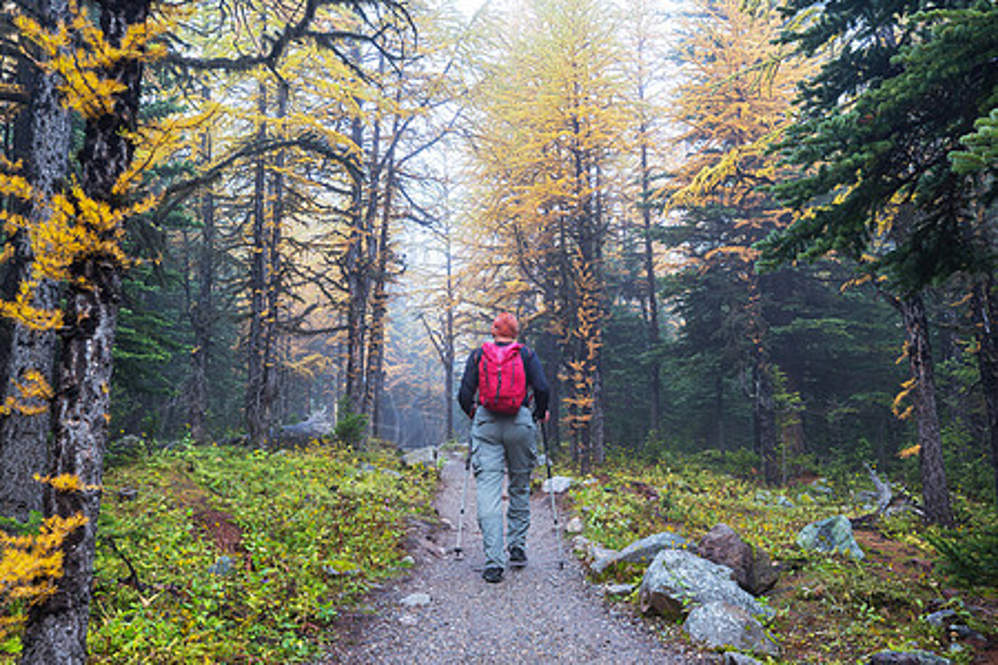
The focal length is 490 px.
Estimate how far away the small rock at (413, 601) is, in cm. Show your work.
Edges: (399, 600), (431, 599)
True size ~ 30.2 cm
Size in the image = sqrt((431 - 399)**2 + (600 - 599)**2) = 32 px
Depth = focal length * true size / size in the image = 490 * 30.2 / 32 = 462.4 cm
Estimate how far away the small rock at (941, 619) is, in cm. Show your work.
Edges: (927, 623), (957, 614)
True size ~ 25.3 cm
Size in the image = sqrt((957 - 927)**2 + (623 - 614)**2) = 31 px
Depth = focal length * true size / size in the image = 490 * 25.3 / 31 = 399.9 cm
